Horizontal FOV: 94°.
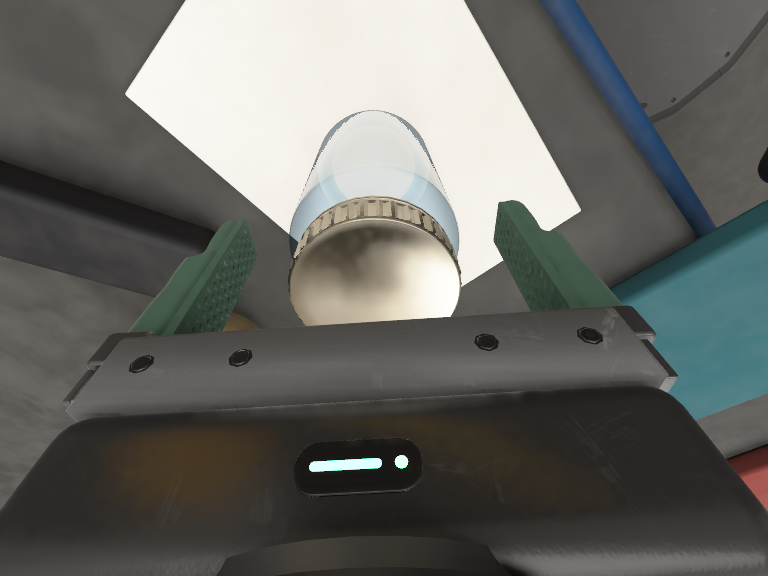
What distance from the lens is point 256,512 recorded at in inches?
1.92

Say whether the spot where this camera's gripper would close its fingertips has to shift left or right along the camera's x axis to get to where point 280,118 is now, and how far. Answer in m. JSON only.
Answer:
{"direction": "left", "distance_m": 0.060}

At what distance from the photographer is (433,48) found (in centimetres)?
20.3

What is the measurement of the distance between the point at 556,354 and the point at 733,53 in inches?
38.27

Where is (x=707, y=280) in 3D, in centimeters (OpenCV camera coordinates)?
(25.7, -0.6, 28.2)

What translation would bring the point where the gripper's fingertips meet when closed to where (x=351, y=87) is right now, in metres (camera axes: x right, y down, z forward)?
(-0.015, -0.095, 0.052)

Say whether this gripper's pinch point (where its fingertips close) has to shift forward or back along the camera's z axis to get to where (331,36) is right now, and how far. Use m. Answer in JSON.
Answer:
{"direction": "forward", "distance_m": 0.037}

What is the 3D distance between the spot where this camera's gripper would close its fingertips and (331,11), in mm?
129

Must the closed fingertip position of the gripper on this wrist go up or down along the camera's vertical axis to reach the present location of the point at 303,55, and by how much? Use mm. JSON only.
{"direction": "up", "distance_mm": 107}

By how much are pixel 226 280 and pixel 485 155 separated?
0.188m

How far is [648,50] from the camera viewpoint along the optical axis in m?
0.658

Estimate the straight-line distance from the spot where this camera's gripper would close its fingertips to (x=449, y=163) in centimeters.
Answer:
11.2

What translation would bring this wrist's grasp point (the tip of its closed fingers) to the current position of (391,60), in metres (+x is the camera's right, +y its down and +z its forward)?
(0.009, -0.106, 0.045)

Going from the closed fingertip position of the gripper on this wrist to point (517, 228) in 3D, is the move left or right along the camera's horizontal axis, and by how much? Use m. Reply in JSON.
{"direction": "right", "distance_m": 0.056}

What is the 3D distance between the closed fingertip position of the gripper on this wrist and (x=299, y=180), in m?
0.113

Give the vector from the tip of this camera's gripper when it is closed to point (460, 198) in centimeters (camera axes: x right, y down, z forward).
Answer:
(6.1, -3.9, 9.7)

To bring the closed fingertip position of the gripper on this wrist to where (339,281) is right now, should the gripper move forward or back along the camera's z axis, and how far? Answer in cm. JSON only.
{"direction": "back", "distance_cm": 3.3}

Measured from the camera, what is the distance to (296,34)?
198 millimetres

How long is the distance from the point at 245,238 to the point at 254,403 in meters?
0.104

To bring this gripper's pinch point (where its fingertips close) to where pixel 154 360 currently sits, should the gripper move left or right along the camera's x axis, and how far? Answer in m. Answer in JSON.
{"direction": "left", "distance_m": 0.043}
